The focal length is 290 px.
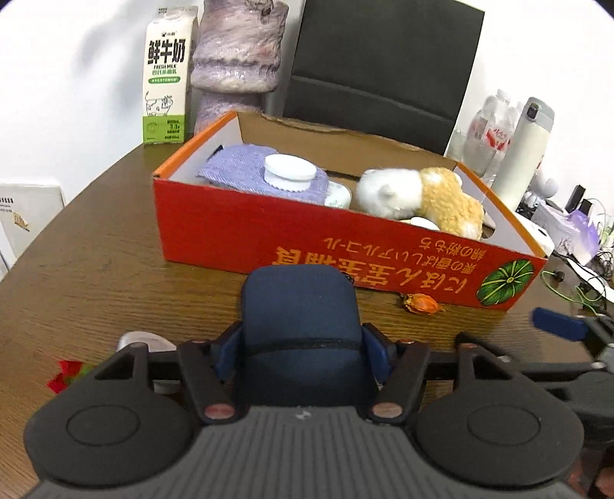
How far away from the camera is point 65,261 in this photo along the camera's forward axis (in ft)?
0.592

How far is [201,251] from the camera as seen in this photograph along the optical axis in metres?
0.197

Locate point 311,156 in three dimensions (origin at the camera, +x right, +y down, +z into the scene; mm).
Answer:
(10, -137, 375)

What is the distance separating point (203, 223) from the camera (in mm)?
180

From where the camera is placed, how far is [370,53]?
1.036 ft

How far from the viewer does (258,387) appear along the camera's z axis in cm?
11.2

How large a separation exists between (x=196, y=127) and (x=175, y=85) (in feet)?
0.256

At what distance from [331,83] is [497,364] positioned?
386 mm

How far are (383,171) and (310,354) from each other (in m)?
0.217

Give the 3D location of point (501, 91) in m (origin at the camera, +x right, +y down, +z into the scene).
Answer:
(0.379, -0.319, 0.384)

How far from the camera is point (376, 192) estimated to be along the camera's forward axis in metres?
0.263

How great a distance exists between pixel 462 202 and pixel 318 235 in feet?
0.503

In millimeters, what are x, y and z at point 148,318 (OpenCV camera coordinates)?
(-102, 40, 165)

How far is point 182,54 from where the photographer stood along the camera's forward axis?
315 millimetres

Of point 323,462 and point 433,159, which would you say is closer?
point 323,462

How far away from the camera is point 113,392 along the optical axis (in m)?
0.056

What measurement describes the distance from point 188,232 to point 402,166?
31.0 cm

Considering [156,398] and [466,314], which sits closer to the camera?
[156,398]

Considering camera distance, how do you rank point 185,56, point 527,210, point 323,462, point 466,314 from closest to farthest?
point 323,462 → point 466,314 → point 185,56 → point 527,210

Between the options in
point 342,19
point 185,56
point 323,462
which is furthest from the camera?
point 185,56

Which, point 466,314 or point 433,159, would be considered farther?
point 433,159

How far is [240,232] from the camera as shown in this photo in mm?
183

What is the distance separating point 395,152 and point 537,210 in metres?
0.323
